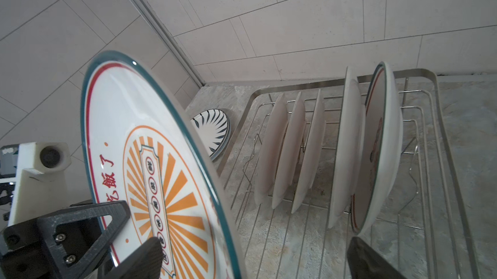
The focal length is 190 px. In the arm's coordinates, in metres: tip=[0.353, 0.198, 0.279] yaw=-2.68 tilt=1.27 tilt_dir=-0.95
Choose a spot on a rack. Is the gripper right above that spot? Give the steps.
Rack: pixel (425, 213)
Where the gripper would land: (247, 249)
Offset right in the image ≈ 0.156 m
Offset up in the image ≈ 0.087 m
Image right, in the arm's axes = (cos(yaw), sin(yaw)) = (cos(-2.68), sin(-2.68)) = (-0.895, -0.445)
Image up, in the arm's axes = (-sin(yaw), cos(yaw)) = (0.445, -0.895)
Move = offset right × image right + offset up × image up = 0.156 × (-0.895, -0.445) + 0.087 × (0.445, -0.895) = (-0.101, -0.147) m
New position = tip + move = (0.353, 0.198) + (-0.101, -0.147) = (0.252, 0.051) m
Distance to move = √((-0.101)² + (-0.147)²) = 0.178 m
Lined up (within 0.02 m)? 0.178 ≥ 0.02, so no
